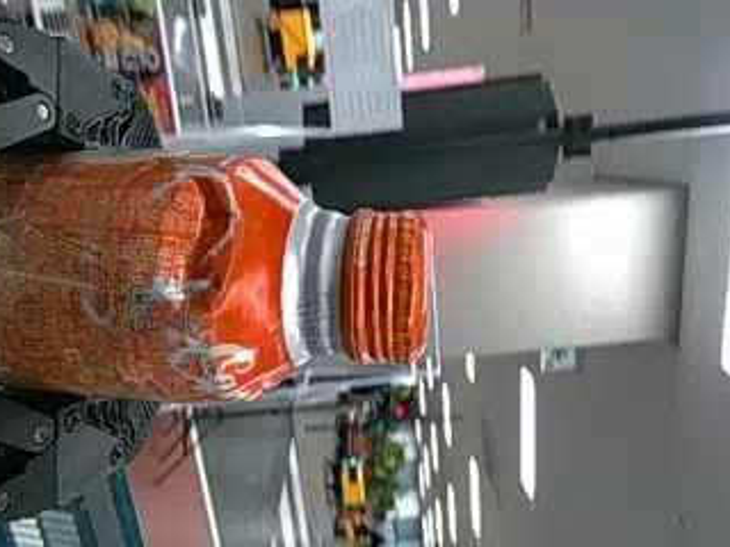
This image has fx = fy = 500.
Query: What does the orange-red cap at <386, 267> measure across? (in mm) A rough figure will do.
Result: 21
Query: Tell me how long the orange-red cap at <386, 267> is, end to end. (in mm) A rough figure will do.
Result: 38
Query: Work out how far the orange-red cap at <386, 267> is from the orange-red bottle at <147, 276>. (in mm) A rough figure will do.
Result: 57
